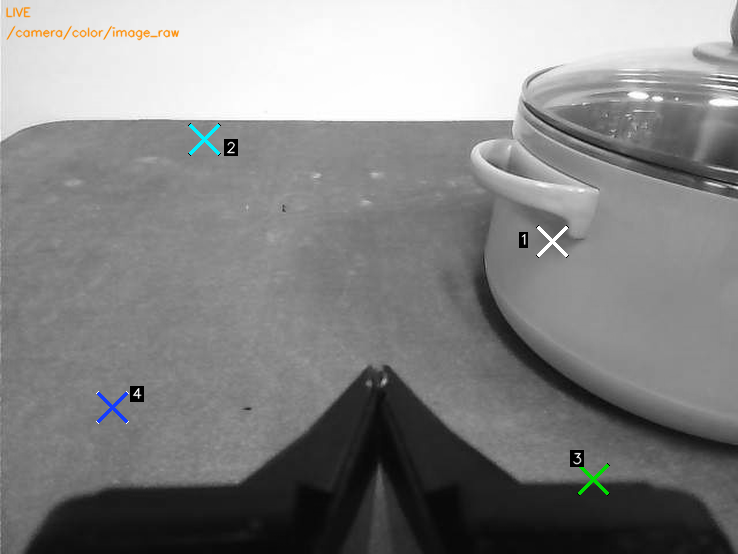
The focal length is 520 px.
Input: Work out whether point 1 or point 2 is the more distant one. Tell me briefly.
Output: Between point 1 and point 2, the one lying at greater depth is point 2.
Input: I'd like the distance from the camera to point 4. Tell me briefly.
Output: Point 4 appears at a camera distance of 27.5 cm.
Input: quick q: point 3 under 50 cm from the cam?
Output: Yes
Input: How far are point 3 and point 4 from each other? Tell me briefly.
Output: As the crow flies, point 3 to point 4 is 24.2 cm.
